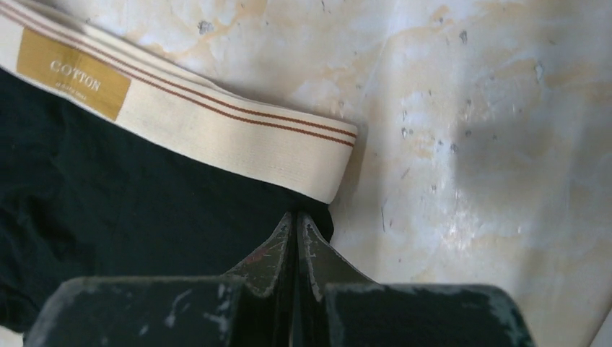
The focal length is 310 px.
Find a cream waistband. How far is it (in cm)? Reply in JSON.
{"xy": [281, 146], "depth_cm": 14.1}
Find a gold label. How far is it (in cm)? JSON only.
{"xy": [52, 63], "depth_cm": 15.7}
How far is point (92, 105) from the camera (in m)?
0.16
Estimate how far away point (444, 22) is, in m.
0.12
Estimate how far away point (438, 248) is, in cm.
13.8
